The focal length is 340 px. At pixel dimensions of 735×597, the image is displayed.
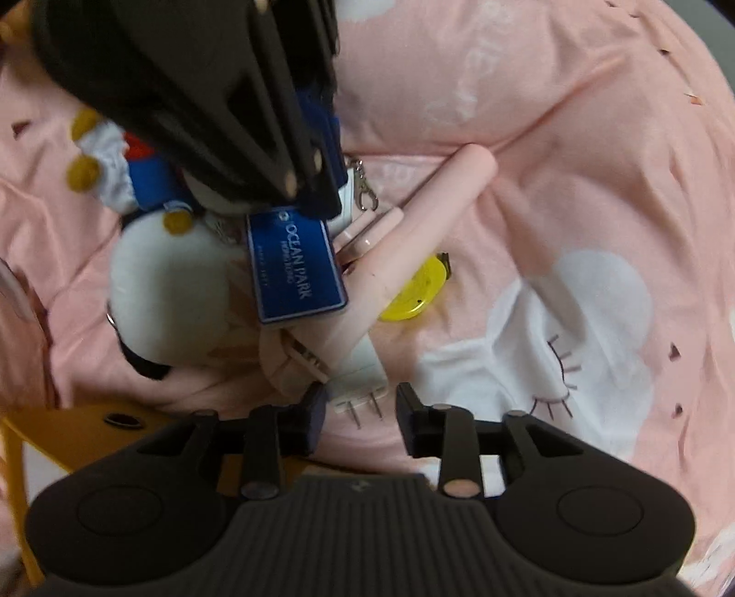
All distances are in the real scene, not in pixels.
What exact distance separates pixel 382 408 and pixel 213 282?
10.2cm

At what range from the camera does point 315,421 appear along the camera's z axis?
10.6cm

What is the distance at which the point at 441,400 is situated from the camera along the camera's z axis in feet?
0.56

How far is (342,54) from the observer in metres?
0.13

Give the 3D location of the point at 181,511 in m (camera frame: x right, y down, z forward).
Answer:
(-0.030, 0.034, 0.045)

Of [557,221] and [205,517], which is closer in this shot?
[205,517]

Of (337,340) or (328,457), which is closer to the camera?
(337,340)

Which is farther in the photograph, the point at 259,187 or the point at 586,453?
the point at 259,187

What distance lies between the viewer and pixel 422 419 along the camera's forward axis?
10.3 centimetres

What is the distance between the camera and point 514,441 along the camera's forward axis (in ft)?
0.25

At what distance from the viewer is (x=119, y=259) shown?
0.441ft

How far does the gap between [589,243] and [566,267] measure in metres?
0.02

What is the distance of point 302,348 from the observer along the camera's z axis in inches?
5.81

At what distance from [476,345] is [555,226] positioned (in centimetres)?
7.8

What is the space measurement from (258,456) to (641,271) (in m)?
0.19

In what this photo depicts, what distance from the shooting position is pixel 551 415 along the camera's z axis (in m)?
0.16

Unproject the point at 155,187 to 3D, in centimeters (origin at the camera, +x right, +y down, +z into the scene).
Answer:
(-8.8, -5.3, 12.4)

